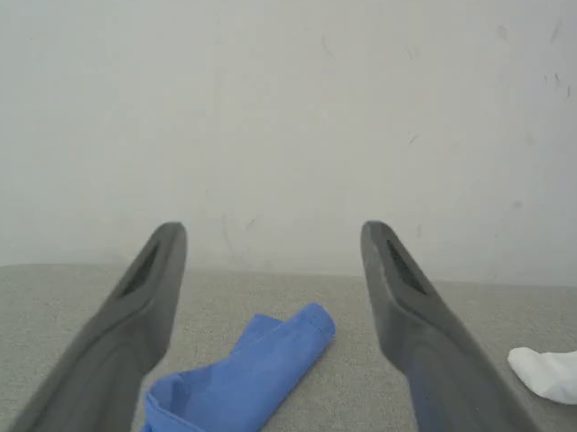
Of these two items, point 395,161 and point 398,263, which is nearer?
point 398,263

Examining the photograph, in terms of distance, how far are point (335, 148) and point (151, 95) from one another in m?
0.24

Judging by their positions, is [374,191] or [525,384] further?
[374,191]

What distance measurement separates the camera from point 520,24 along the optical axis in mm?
493

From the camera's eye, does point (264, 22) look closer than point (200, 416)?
No

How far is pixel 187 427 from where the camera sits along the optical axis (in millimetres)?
230

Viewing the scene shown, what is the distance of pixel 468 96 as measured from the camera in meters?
0.53

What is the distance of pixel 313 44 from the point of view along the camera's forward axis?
505mm

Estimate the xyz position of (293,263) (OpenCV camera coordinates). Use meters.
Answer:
(0.005, 0.066, 0.635)

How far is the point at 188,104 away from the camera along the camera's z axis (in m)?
0.54

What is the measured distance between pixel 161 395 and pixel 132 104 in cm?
38.4

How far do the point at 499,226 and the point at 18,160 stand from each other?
0.64 metres

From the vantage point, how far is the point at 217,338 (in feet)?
1.19

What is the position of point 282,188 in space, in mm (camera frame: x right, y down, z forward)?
(-9, -36, 586)

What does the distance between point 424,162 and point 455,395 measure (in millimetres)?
533

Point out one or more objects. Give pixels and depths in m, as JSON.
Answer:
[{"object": "sleeve", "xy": [247, 372], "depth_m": 0.308}]

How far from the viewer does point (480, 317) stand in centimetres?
40.8

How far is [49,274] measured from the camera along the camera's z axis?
45.9cm
